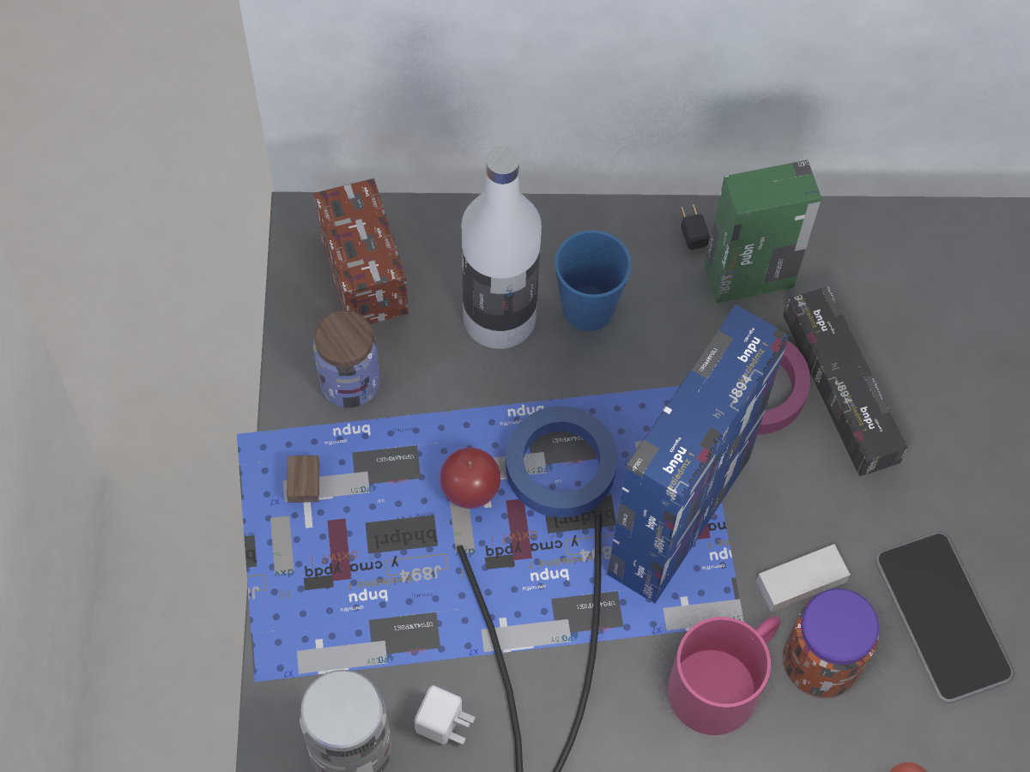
As the crow flies, the box near (845, 382) to the jar near (831, 642) is 0.31m.
The real-world distance between the mug near (720, 673) and the spot at (887, 378) is approximately 0.37m.
The distance from the camera to the jar near (831, 642) is 1.73m.
Of the box near (845, 382) and the spot at (4, 144), the one with the larger depth is the spot at (4, 144).
The camera's distance to the mug near (720, 673) comes out to 1.82m.
From where the picture was taken, the spot at (739, 318) is about 1.68m away.
The camera is separated from the spot at (844, 337) by 1.94m.
The camera sees the spot at (493, 201) at a depth of 1.76m.
